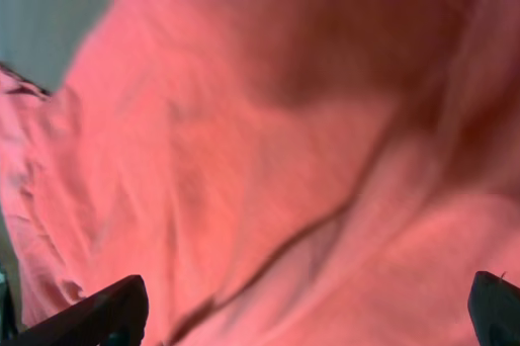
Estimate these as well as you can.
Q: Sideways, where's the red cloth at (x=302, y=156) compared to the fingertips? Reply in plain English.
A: Measured sideways from the fingers, the position of the red cloth is 0.2 centimeters to the left.
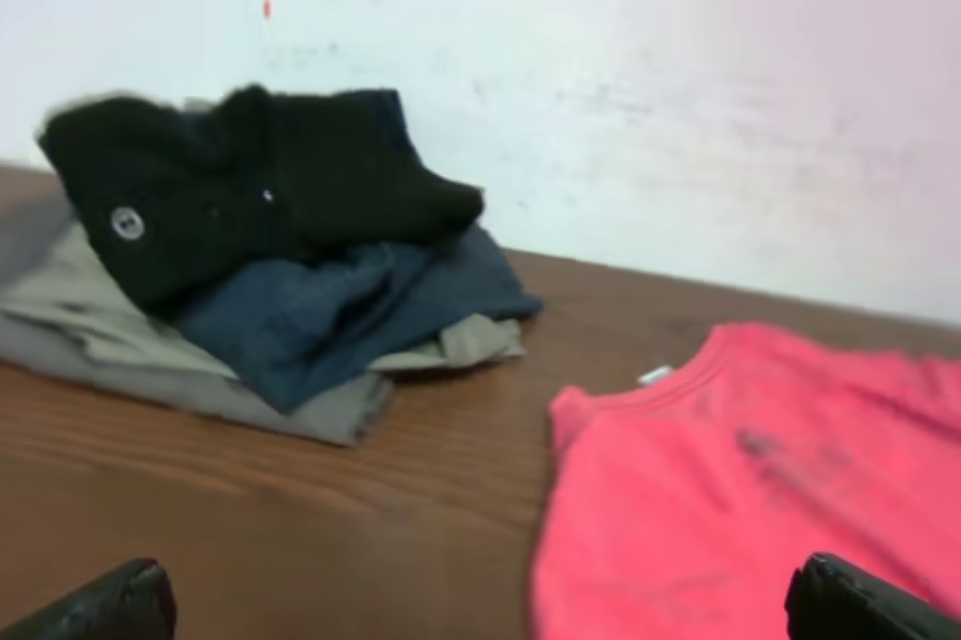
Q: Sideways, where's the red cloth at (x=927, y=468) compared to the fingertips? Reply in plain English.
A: Measured sideways from the fingers, the position of the red cloth is 29.3 centimeters to the right.
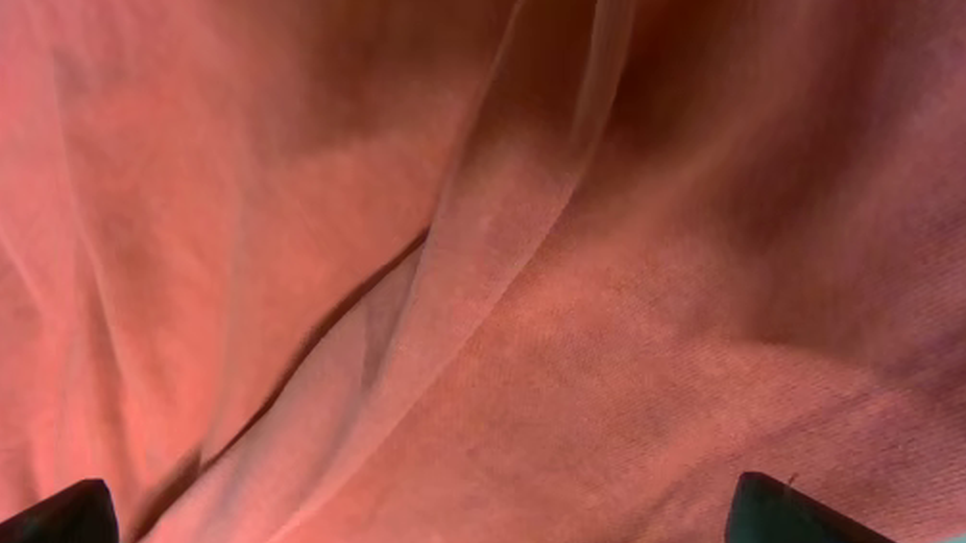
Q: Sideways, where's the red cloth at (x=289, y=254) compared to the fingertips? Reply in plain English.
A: Measured sideways from the fingers, the position of the red cloth is 3.5 centimeters to the left.
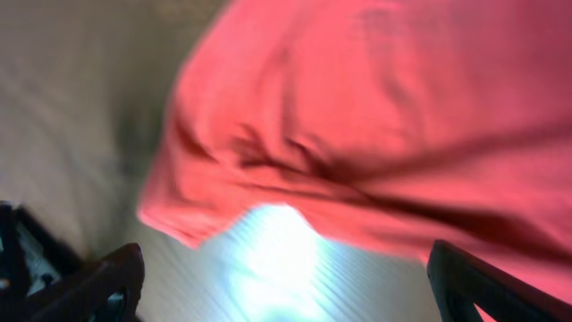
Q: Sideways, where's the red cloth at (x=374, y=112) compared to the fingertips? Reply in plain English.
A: Measured sideways from the fingers, the position of the red cloth is 8.2 centimeters to the right.
